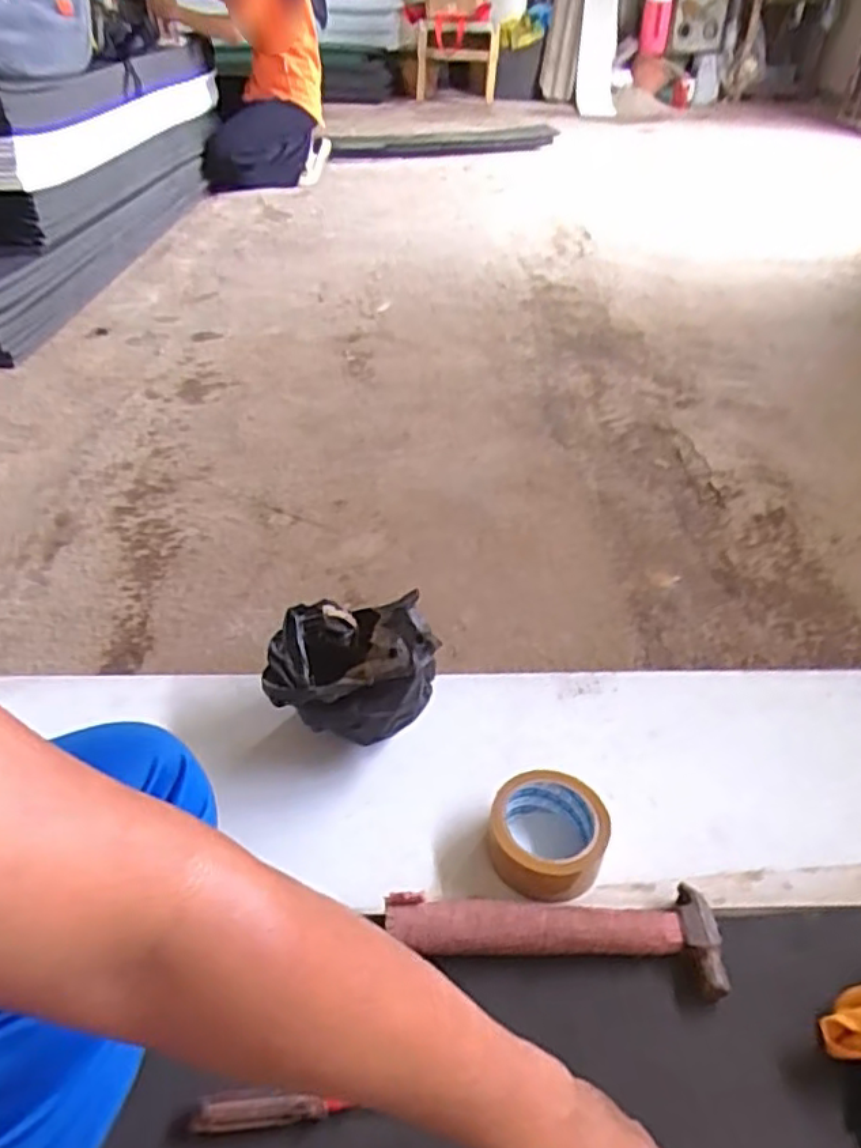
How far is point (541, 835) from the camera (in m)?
0.637
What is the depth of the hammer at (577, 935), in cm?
60.5
